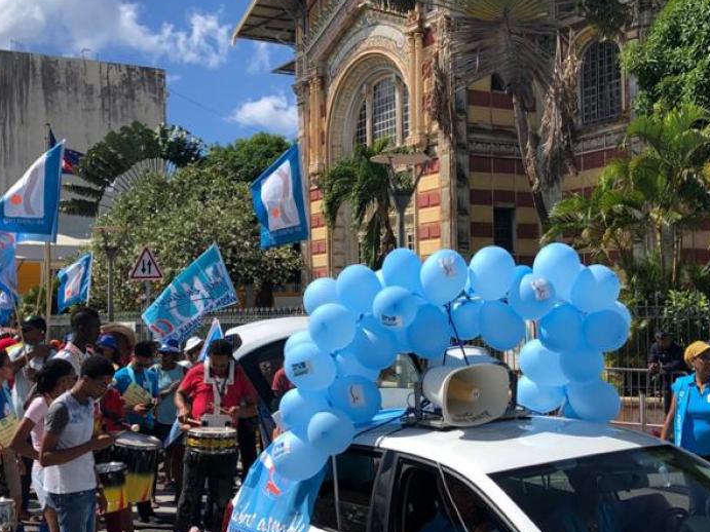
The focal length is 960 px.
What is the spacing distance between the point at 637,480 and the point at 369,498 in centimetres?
113

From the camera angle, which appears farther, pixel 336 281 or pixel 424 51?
pixel 424 51

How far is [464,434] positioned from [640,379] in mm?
10587

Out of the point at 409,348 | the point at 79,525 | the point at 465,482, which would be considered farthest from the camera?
the point at 79,525

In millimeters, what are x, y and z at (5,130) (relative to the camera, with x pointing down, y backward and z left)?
(-7627, -53639, 19715)

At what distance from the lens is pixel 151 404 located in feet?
30.8

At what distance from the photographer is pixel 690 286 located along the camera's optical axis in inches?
649

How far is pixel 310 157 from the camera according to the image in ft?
99.2

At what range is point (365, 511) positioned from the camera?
13.9ft

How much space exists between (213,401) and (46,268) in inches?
211

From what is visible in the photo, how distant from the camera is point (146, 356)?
9.71 metres

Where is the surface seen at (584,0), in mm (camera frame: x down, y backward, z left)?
(-4845, -17866, -4170)

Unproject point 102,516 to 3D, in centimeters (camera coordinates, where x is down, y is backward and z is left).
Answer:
(236, -898, 239)

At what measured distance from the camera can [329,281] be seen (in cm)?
509

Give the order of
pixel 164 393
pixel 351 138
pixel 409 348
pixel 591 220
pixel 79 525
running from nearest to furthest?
pixel 409 348 < pixel 79 525 < pixel 164 393 < pixel 591 220 < pixel 351 138

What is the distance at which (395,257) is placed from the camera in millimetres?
5016

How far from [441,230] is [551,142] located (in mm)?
7928

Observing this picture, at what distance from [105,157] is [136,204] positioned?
783 cm

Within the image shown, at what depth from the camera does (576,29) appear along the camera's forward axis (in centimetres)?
2375

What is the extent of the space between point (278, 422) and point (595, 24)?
15.4 metres

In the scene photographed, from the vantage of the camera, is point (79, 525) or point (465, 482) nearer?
point (465, 482)

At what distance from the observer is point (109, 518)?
7785mm

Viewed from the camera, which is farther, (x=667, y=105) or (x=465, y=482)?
(x=667, y=105)
